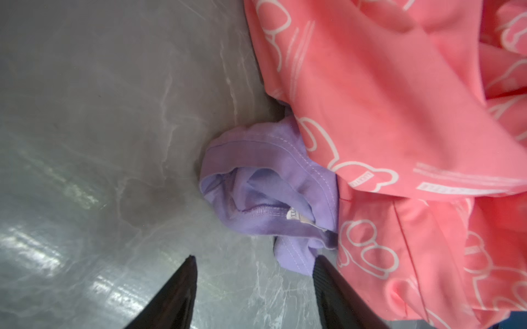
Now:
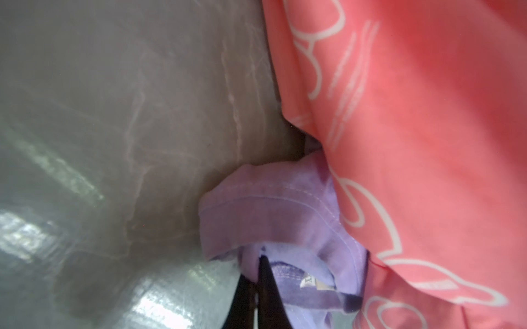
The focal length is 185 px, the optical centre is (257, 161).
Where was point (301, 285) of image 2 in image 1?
[288, 218]
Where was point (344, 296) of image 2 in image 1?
[325, 232]
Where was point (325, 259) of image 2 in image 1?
[302, 192]
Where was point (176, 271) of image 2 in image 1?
[195, 203]
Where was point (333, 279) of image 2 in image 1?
[311, 210]
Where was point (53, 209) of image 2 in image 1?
[119, 149]
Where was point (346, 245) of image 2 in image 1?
[319, 184]
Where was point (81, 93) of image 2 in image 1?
[135, 76]
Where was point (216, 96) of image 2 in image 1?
[218, 79]
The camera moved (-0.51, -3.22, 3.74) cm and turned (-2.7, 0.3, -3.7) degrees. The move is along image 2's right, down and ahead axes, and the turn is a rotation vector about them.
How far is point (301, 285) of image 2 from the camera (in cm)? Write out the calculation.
Match in image 1: (288, 218)
Lens distortion: small, but non-square pixels can throw off triangulation
Depth: about 10.9 cm
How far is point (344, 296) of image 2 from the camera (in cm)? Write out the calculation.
Match in image 1: (325, 232)
Lens distortion: small, but non-square pixels can throw off triangulation
Depth: about 12.0 cm
